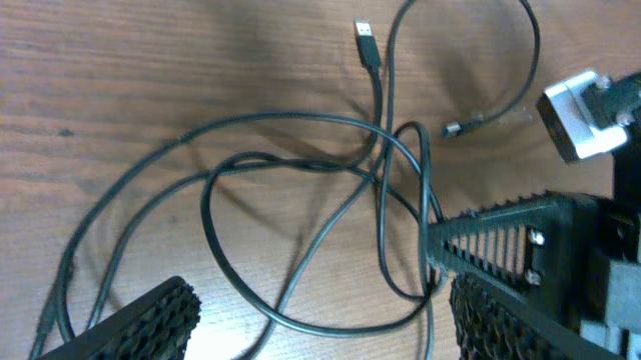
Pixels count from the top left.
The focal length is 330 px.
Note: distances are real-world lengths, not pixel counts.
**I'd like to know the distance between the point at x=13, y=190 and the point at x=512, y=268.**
27.6cm

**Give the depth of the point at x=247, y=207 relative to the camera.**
21.8cm

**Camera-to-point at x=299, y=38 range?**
24.7cm

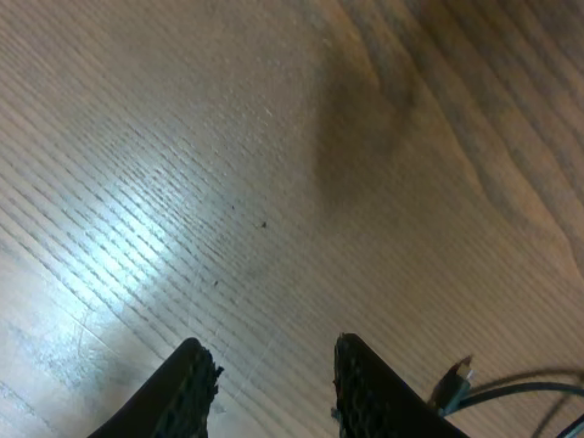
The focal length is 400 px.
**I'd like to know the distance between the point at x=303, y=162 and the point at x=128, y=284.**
10.9cm

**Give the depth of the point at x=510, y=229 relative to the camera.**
20.7cm

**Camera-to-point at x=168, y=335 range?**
20.8cm

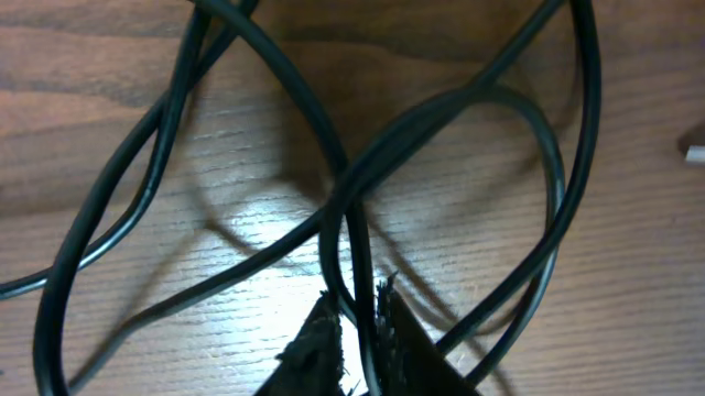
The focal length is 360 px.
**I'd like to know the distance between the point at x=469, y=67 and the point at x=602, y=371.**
13.5cm

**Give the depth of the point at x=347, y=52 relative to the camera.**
10.7cm

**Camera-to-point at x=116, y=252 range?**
12.5cm

